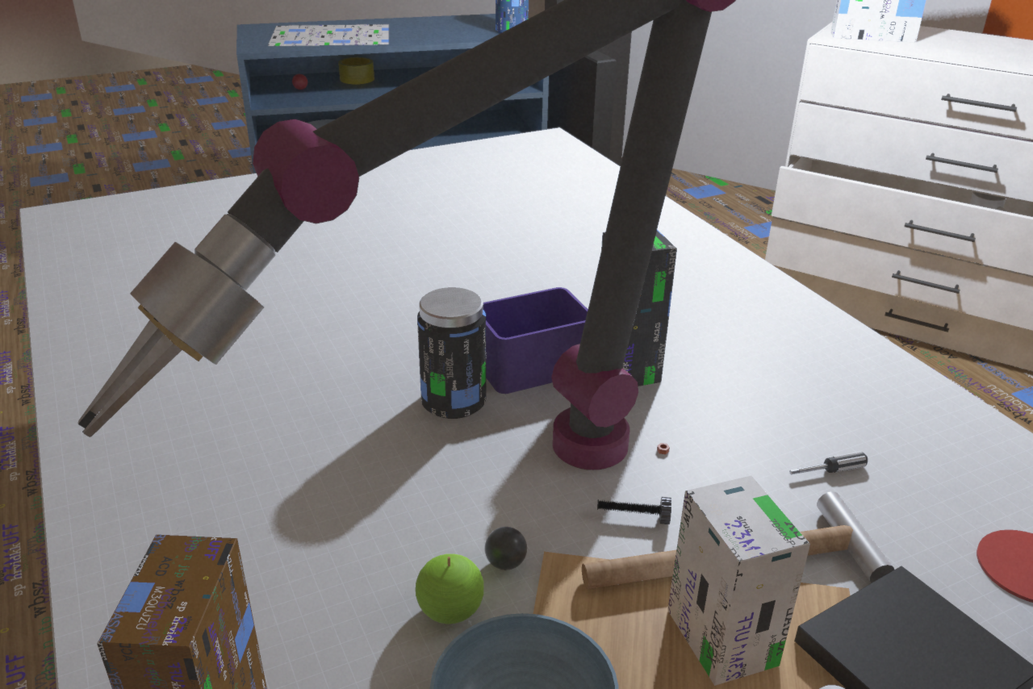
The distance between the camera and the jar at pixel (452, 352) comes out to 108.7 cm.
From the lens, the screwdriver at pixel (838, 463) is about 105.9 cm away.
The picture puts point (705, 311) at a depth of 138.3 cm.
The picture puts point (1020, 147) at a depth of 215.6 cm.
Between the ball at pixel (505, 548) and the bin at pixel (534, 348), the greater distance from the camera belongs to the bin.
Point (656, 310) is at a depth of 115.5 cm.
